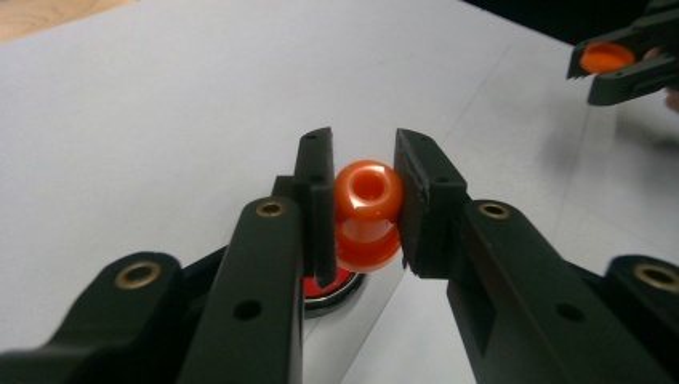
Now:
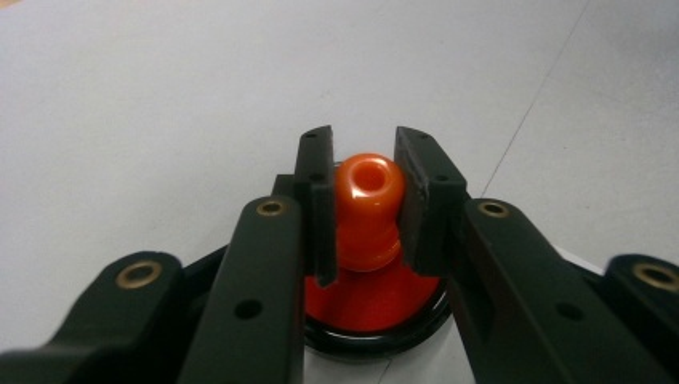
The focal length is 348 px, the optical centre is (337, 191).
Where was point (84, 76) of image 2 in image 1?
[102, 106]
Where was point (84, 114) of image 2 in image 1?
[106, 138]
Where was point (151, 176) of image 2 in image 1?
[162, 191]
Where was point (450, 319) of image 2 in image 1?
[361, 293]
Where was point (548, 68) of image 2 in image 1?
[450, 129]
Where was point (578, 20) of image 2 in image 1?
[478, 93]
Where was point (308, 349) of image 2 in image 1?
hidden
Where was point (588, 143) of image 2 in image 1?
hidden
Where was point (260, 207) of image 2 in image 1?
on the gripper
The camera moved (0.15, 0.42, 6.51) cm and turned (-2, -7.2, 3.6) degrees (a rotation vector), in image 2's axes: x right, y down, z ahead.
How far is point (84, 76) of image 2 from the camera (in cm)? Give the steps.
In image 1: (102, 106)
Lens distortion: small
Without the rotation = (102, 106) rotated by (2, 7.2, -3.6) degrees = (155, 112)
Parallax in x = 155 - 84 = 71 px
Pixels from centre = 155 - 337 = -182 px
Depth = (focal length × move right - pixels from centre × move ahead) / parallax = (348 × 0.15 - (-182) × 6.51) / 71 = (52.2 - (-1184.82)) / 71 = 1237.02 / 71 = 17.4 cm
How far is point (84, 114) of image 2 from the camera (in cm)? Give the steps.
In image 1: (106, 138)
Lens distortion: small
Without the rotation = (106, 138) rotated by (2, 7.2, -3.6) degrees = (161, 142)
Parallax in x = 161 - 84 = 77 px
Pixels from centre = 161 - 337 = -176 px
Depth = (focal length × move right - pixels from centre × move ahead) / parallax = (348 × 0.15 - (-176) × 6.51) / 77 = (52.2 - (-1145.76)) / 77 = 1197.96 / 77 = 15.6 cm
